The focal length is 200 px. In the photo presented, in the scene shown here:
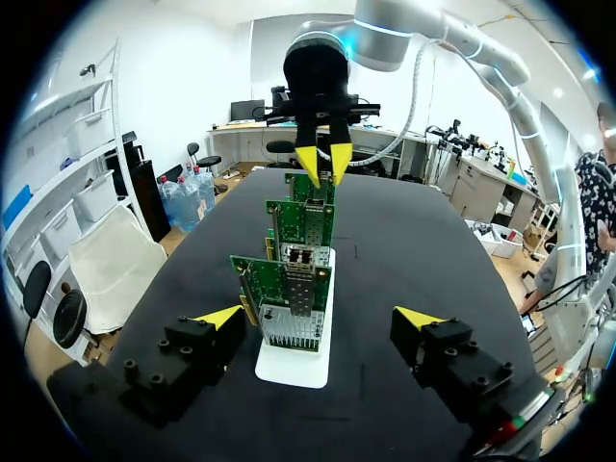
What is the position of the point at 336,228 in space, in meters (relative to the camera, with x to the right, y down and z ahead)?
(0.039, -0.014, 0.415)

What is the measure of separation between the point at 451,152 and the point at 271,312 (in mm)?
2404

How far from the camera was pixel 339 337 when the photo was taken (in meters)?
0.228

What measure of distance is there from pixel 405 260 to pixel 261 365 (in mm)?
293

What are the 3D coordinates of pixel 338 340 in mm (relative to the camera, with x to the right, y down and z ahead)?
(26, 129, 225)

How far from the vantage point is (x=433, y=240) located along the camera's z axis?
400mm

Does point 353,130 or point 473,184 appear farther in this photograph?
point 353,130

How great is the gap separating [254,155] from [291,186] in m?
3.228

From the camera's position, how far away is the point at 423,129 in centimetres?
232.6

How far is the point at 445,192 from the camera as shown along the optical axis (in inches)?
81.81

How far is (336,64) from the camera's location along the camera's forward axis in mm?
154

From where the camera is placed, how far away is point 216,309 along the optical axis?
24.4 cm

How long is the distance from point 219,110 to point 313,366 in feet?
10.684

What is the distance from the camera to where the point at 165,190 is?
4.724ft

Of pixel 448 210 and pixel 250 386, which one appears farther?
pixel 448 210

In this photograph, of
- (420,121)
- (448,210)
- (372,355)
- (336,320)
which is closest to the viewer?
(372,355)

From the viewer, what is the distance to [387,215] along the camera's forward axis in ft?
1.549

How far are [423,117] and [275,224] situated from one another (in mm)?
3049

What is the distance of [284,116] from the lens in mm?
211

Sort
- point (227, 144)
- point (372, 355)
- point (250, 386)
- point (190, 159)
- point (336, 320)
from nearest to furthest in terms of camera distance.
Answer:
point (250, 386) → point (372, 355) → point (336, 320) → point (190, 159) → point (227, 144)

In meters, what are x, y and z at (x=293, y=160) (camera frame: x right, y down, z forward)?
(-0.360, -1.106, 2.829)

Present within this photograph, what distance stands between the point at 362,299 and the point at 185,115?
2.668 metres

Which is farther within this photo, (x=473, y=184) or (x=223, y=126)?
(x=223, y=126)
